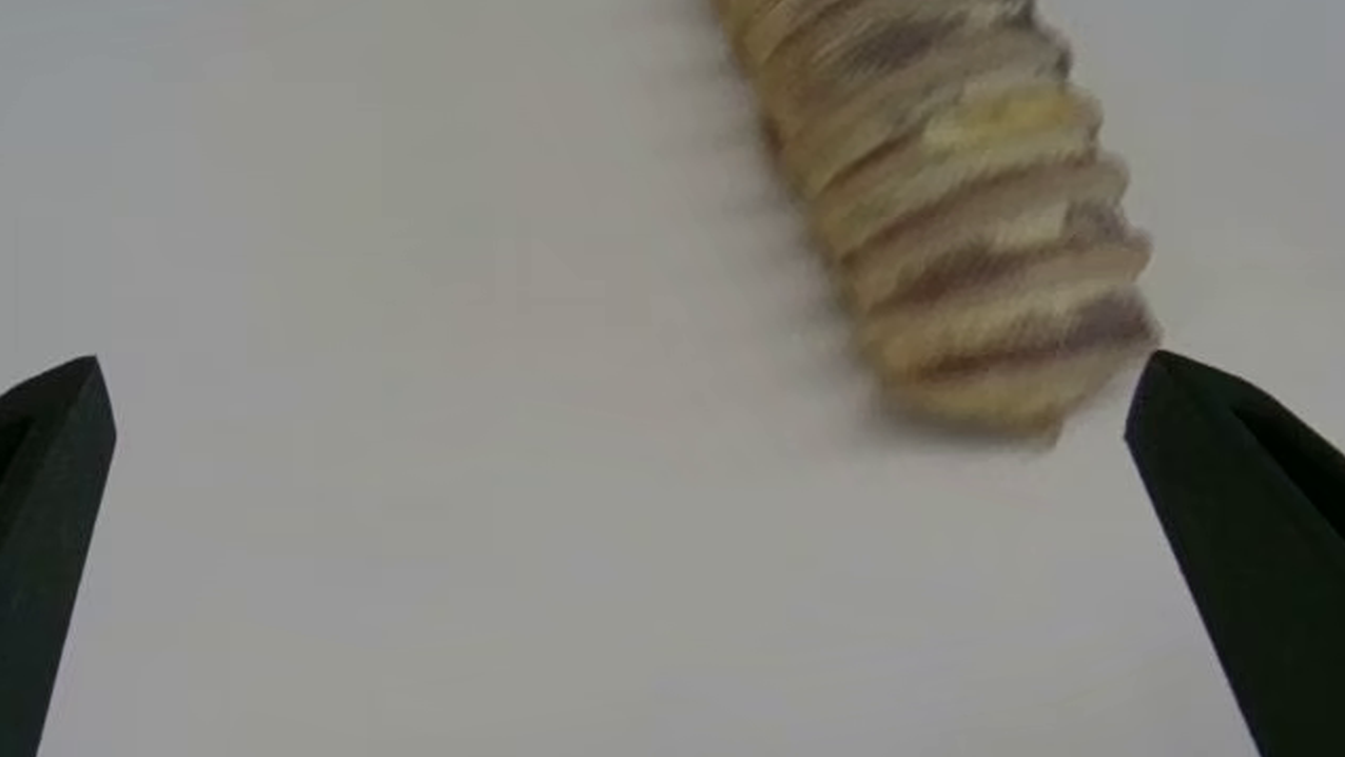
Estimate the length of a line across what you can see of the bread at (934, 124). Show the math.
Physical size ≈ 6.7 cm
Edge pixels: (784, 191), (1072, 64)
Size in the image = √((1072 − 784)² + (191 − 64)²) = 315 px
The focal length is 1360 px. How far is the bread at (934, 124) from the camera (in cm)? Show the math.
Distance from the camera = focal length × physical size ÷ size in the image = 1360 × 6.7 ÷ 315 = 28.9 cm
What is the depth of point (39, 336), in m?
0.325
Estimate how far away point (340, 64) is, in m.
0.344
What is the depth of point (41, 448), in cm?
10.4
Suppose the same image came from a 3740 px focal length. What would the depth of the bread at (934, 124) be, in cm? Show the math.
Distance from the camera = focal length × physical size ÷ size in the image = 3740 × 6.7 ÷ 315 = 79.5 cm
